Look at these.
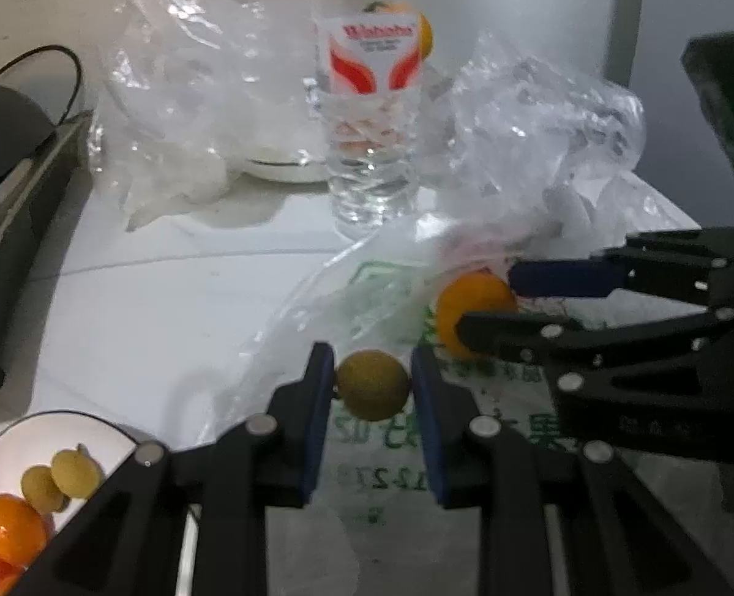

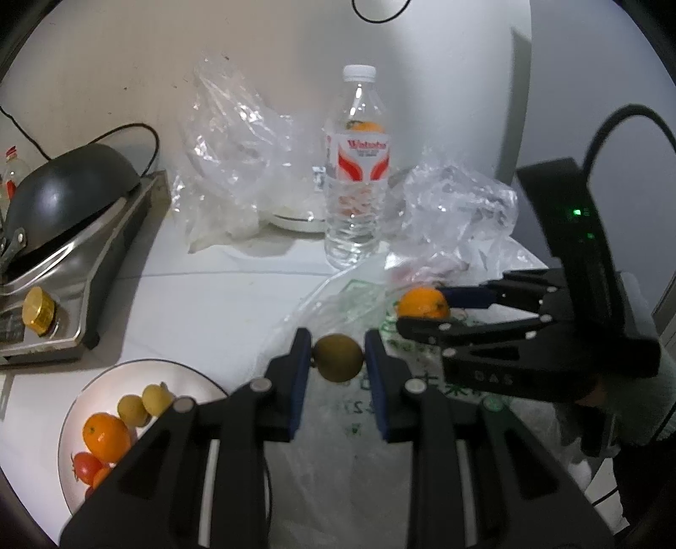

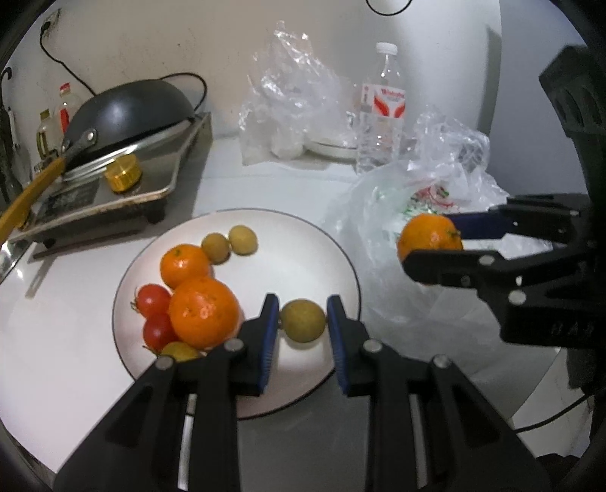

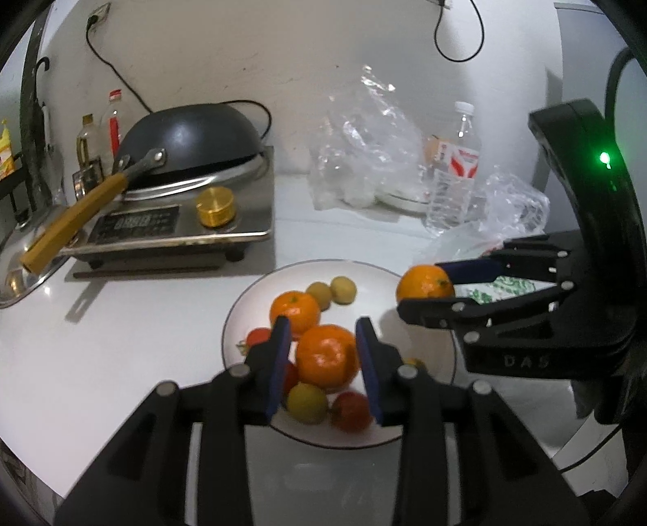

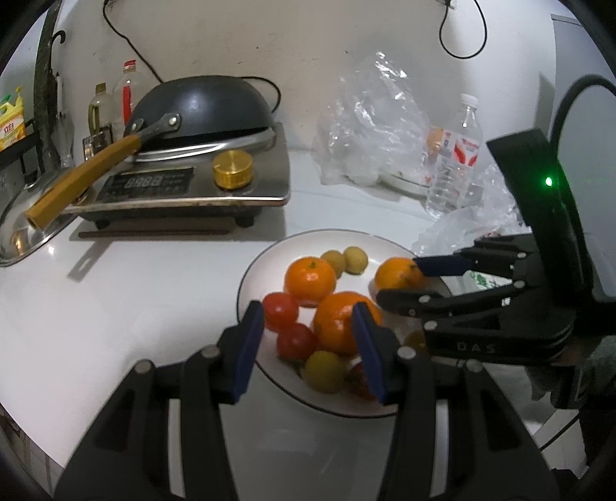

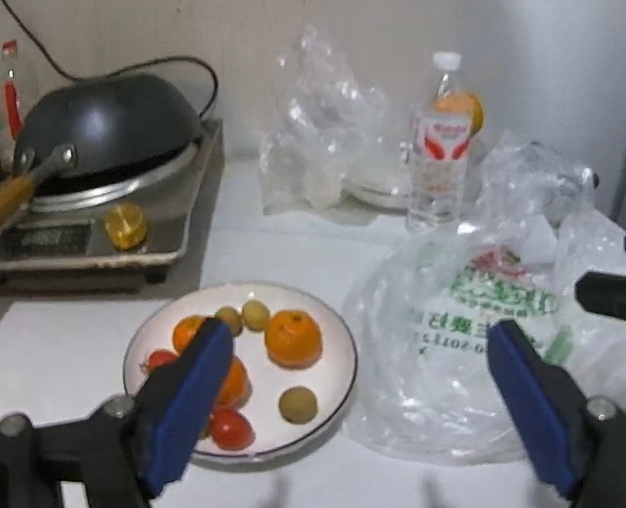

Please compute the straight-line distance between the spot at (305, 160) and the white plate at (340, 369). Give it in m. That's roughly 0.285 m.
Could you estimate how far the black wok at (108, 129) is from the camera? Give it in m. That's 0.441 m.
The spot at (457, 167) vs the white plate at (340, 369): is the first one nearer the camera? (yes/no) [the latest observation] no
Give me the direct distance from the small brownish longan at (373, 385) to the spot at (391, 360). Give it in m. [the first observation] roughly 0.011 m
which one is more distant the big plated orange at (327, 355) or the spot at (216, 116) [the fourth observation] I'd go with the spot at (216, 116).
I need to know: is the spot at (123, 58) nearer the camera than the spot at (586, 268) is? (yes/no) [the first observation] no
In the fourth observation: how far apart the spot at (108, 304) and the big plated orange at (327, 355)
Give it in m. Estimated: 0.255 m.
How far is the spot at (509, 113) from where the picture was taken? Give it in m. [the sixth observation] Its depth is about 0.746 m.
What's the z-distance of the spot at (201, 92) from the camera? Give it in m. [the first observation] I'd estimate 0.183 m.
